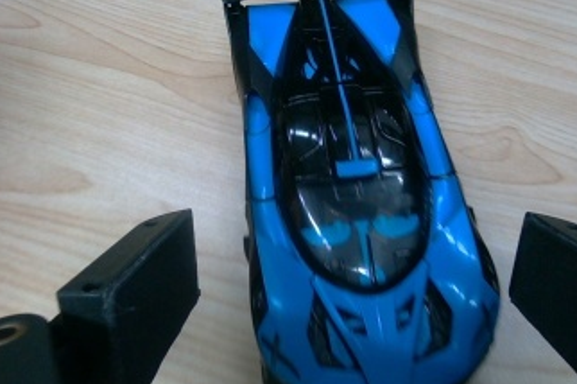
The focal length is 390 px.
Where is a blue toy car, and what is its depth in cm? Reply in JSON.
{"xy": [375, 296], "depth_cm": 10.2}
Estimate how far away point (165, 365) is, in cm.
11.7
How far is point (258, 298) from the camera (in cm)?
10.2
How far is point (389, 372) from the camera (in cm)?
9.8
